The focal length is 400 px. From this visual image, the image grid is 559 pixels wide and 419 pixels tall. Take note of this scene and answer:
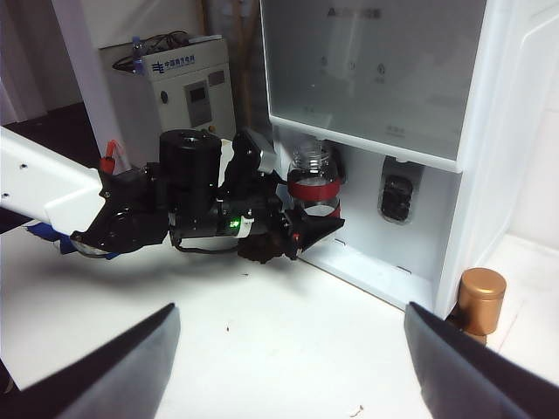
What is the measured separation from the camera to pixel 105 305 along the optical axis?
542 mm

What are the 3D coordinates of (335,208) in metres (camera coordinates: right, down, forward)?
(0.063, 0.000, 0.486)

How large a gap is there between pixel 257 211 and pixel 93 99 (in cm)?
218.4

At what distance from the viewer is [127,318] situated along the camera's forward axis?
521mm

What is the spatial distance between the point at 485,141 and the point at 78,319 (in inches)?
20.57

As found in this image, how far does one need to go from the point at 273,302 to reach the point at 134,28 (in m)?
2.120

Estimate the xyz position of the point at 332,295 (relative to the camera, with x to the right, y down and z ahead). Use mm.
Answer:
(64, 117, 533)

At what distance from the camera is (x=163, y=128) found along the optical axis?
76.23 inches

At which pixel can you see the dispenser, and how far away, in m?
(454, 97), 0.331 m

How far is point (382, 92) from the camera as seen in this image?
370 millimetres

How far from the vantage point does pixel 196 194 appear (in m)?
0.417

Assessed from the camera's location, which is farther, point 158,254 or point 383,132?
point 158,254

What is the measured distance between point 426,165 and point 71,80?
3.952 meters

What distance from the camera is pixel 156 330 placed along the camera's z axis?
8.9 centimetres

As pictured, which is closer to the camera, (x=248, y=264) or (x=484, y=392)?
(x=484, y=392)

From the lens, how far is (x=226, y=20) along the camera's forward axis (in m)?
2.251

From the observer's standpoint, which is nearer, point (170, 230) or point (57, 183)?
point (57, 183)

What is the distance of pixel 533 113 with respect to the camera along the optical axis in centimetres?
46.1
